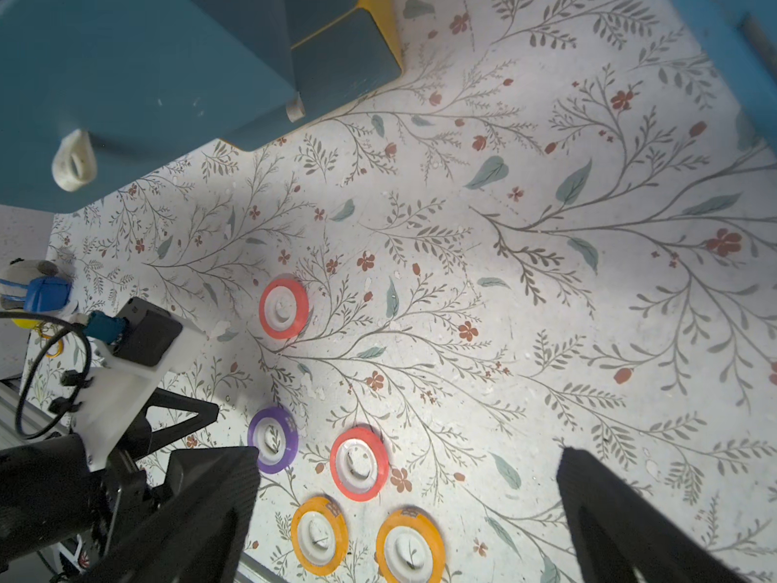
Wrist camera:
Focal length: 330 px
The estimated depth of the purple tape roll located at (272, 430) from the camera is 315 millimeters.
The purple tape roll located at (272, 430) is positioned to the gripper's left.
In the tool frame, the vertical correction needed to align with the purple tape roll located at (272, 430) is 171 millimeters down.
